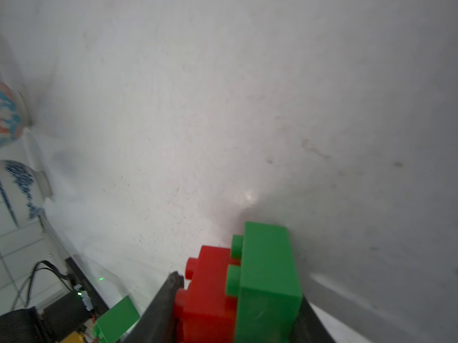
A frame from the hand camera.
Closer to the gripper's fingertips: the attached green cube seen at (268, 282) or the blue patterned bowl seen at (21, 190)?
the attached green cube
From the viewpoint of the camera, is the blue patterned bowl seen at (21, 190) to the right or left of the red brick seen at (208, 296)?
left
Thinking about the red brick seen at (208, 296), would the blue patterned bowl seen at (21, 190) need to go farther away from the camera or closer to the camera to end up in the same spot?
closer
To bring the blue patterned bowl seen at (21, 190) over to the red brick seen at (208, 296), does the robot need to move it down or up in the image?
down
